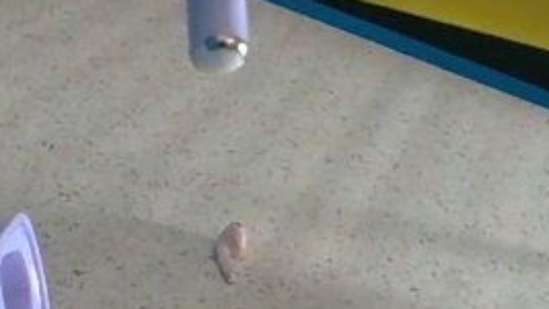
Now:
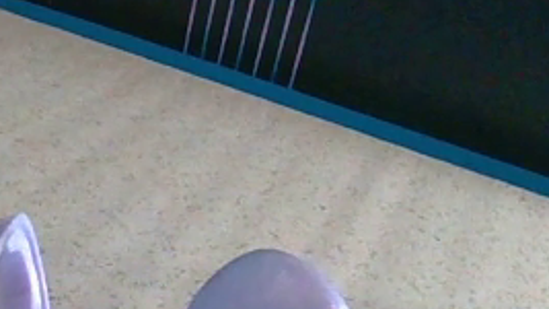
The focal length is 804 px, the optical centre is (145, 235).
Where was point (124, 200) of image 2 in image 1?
[138, 101]
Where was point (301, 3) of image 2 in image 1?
out of view
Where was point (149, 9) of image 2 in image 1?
out of view
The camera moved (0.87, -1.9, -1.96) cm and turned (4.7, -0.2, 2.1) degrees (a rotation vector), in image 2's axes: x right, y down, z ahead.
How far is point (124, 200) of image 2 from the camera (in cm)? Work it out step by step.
Same point in image 1: (138, 101)
Lens distortion: small
Corrected for the turn = (138, 101) rotated by (-4.7, 0.2, -2.1) degrees = (137, 168)
Parallax in y = 168 - 200 = -32 px
Pixels from centre = 168 - 235 = -67 px
Depth = (focal length · move down - pixels from centre · move ahead) / parallax = (804 · (-1.9) - (-67) · (-1.96)) / (-32) = (-1527.6 - 131.32) / (-32) = -1658.92 / (-32) = 51.8 cm
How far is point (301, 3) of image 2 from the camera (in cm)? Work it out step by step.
Same point in image 1: out of view, so can't triangulate
Depth by eye ≈ 71.1 cm
